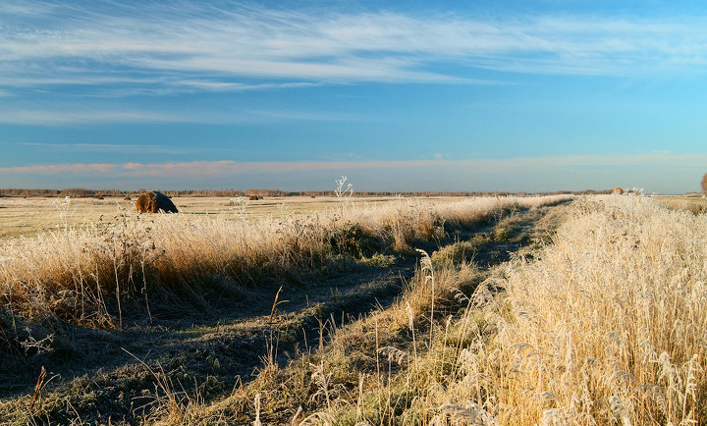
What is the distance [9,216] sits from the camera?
28.6 meters

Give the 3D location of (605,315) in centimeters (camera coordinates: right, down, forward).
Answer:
(199, 85, 484)

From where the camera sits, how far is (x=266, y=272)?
10.9 meters

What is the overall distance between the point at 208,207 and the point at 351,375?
1537 inches

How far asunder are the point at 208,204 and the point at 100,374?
47.4 m

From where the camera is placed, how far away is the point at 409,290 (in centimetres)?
1041

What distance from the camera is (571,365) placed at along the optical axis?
3341mm

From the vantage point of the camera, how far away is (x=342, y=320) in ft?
27.3

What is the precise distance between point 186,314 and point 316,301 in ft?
7.43

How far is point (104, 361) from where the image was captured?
19.1 feet

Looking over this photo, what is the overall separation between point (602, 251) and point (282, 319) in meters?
4.25

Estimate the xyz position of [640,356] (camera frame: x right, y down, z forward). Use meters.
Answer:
(1.83, 0.95, 3.91)

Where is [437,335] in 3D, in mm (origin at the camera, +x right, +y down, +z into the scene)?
(977, 1488, 6859)

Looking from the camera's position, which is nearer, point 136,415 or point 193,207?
point 136,415

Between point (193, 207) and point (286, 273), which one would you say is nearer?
point (286, 273)

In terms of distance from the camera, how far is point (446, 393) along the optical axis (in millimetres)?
4074

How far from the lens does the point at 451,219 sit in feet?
80.8

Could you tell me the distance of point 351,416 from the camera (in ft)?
13.3

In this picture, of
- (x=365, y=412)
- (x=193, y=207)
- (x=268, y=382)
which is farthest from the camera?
(x=193, y=207)

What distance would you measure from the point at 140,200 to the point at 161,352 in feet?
97.0

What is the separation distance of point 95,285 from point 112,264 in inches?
17.9

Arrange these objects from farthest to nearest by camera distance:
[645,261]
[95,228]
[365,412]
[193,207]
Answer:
[193,207], [95,228], [645,261], [365,412]
